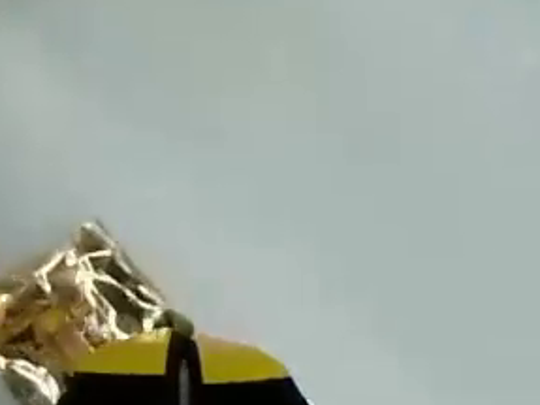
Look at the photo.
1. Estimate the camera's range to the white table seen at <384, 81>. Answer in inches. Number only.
8.5
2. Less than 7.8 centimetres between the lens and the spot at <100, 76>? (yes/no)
No.
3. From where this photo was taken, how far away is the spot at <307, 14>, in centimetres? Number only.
24.4
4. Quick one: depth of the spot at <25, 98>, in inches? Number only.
6.7
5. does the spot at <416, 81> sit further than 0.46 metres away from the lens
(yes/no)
No.
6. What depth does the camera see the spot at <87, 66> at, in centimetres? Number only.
18.9
